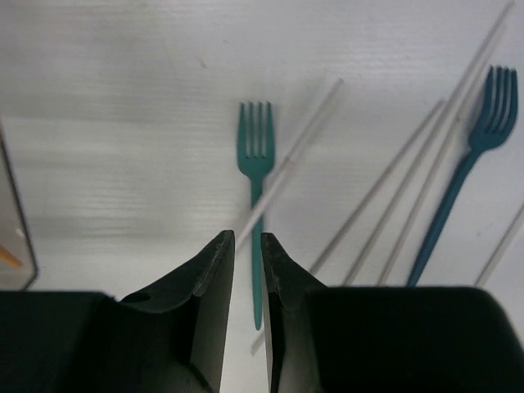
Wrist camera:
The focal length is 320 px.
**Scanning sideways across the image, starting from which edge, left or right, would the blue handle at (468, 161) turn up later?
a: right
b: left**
b

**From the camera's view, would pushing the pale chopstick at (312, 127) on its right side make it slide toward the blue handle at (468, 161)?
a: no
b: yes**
a

